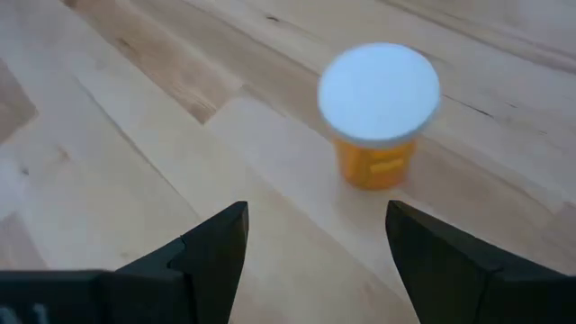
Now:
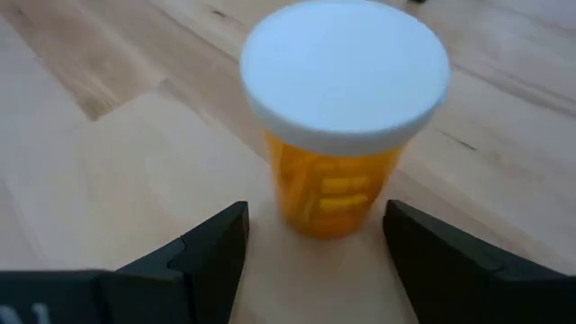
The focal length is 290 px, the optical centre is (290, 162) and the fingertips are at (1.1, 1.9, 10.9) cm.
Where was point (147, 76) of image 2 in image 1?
[229, 83]
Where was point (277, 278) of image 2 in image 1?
[345, 218]
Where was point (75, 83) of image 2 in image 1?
[181, 96]
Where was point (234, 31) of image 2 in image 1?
[289, 34]
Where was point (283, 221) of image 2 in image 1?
[344, 181]
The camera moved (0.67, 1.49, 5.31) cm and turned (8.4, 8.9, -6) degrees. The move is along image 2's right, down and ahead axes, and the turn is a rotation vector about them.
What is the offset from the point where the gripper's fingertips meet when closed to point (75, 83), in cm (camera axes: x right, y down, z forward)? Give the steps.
In image 1: (181, 96)
Lens distortion: small
Without the rotation = (181, 96) rotated by (-8.4, -8.9, 6) degrees = (136, 123)
Shift in x = 136 - 75 = 61 px
Pixels from centre = 136 - 290 = -154 px
Depth = (focal length * move right - pixels from centre * move ahead) / shift = (290 * 0.67 - (-154) * 5.31) / 61 = (194.3 - (-817.74)) / 61 = 1012.04 / 61 = 16.6 cm
Right of the camera ~ -12.5 cm
Down from the camera ~ -4.6 cm
From the fingertips = (right, down, depth) - fingertips = (-12.5, -4.6, 16.6) - (1.1, 1.9, 10.9) = (-13.6, -6.5, 5.7) cm
Is that point where the fingertips would close? no
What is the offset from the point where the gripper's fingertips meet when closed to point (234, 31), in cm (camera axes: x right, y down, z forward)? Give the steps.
In image 1: (289, 34)
Lens distortion: small
Without the rotation = (289, 34) rotated by (-8.4, -8.9, 6) degrees = (256, 79)
Shift in y = 79 - 31 = 48 px
Pixels from centre = 79 - 162 = -83 px
Depth = (focal length * move down - pixels from centre * move ahead) / shift = (290 * 1.49 - (-83) * 5.31) / 48 = (432.1 - (-440.73)) / 48 = 872.83 / 48 = 18.2 cm
Right of the camera = (x - centre x) * depth / focal length = (234 - 290) * 18.2 / 290 = -3.5 cm
Down from the camera = (y - centre y) * depth / focal length = (31 - 162) * 18.2 / 290 = -8.2 cm
From the fingertips = (right, down, depth) - fingertips = (-3.5, -8.2, 18.2) - (1.1, 1.9, 10.9) = (-4.6, -10.1, 7.3) cm
Is that point where the fingertips would close? no
